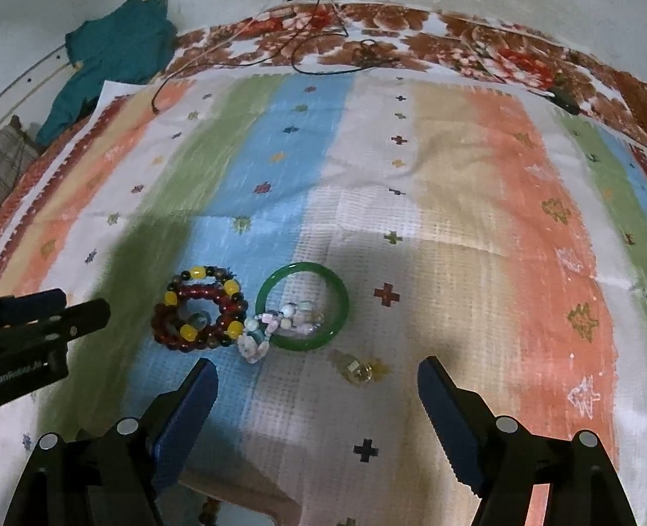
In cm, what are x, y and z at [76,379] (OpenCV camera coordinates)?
(-23.3, 10.4, 20.8)

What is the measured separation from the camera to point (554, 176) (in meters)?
0.312

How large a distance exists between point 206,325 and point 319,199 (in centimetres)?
15.9

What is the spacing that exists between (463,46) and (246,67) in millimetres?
488

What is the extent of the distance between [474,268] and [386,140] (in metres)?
0.201

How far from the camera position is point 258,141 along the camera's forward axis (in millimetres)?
383

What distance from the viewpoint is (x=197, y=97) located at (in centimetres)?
49.4

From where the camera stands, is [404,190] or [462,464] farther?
[404,190]

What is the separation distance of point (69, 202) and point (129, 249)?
23.1 cm

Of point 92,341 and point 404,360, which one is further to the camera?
point 92,341

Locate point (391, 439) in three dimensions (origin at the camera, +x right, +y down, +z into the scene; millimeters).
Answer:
(46, 116, 178)

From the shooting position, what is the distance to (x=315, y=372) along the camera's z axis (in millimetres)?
211

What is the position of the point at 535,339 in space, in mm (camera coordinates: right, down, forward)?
(173, 59, 205)

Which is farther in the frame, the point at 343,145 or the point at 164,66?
the point at 164,66

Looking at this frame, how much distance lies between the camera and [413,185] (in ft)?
1.000

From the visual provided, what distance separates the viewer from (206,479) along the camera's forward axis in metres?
0.166

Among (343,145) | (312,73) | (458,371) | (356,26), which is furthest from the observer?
(356,26)

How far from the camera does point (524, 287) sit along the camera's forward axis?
0.230m

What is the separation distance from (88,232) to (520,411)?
0.501 m

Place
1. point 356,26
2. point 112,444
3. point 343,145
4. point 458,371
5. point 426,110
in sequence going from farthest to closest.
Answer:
point 356,26
point 426,110
point 343,145
point 458,371
point 112,444

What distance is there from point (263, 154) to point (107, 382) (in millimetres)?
305

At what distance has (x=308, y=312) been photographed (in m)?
0.238

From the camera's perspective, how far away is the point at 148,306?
9.97 inches
